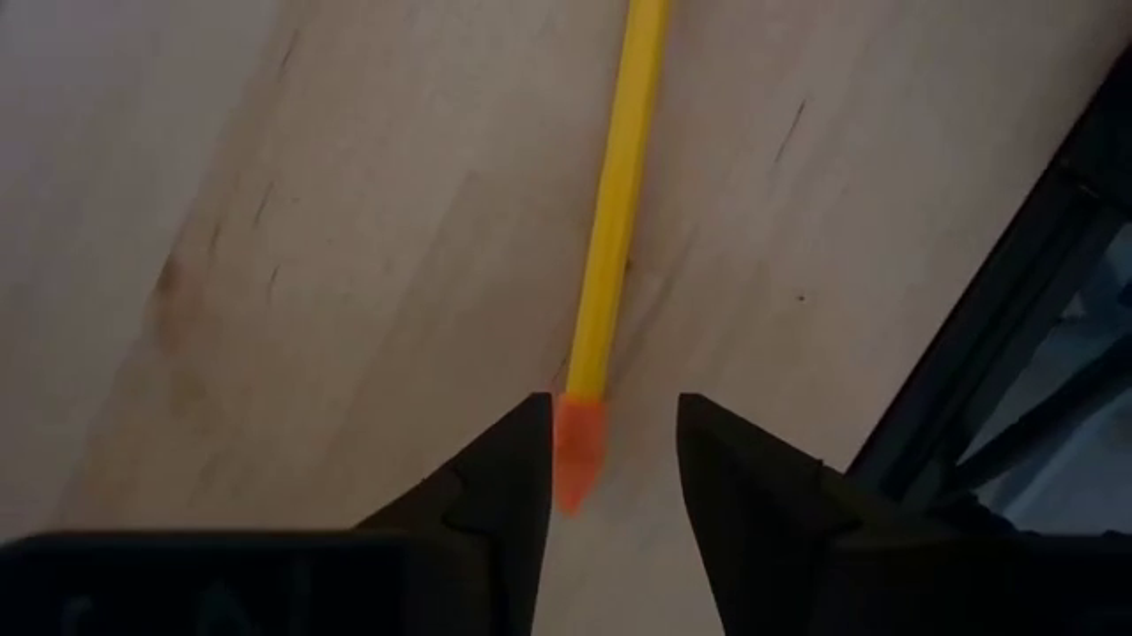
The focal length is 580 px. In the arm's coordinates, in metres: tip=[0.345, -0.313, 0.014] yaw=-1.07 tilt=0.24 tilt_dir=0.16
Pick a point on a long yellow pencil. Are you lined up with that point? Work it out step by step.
Long yellow pencil: pixel (579, 408)
Where the gripper would land: (610, 400)
Gap right in the picture ≈ -0.008 m
Gap up in the picture ≈ -0.002 m
Picture right, in the arm's axes = (cos(yaw), sin(yaw)) = (cos(-1.07), sin(-1.07)) = (0.480, -0.877)
Picture up, in the arm's axes = (-sin(yaw), cos(yaw)) = (0.877, 0.480)
Move = gap right × picture right + gap up × picture up = -0.008 × (0.480, -0.877) + (-0.002) × (0.877, 0.480) = (-0.006, 0.006) m
Goal = tip + move = (0.345, -0.313) + (-0.006, 0.006) = (0.339, -0.307) m
Length of the move = √((-0.006)² + 0.006²) = 0.008 m
Lined up (within 0.02 m)? 0.008 < 0.02, so yes
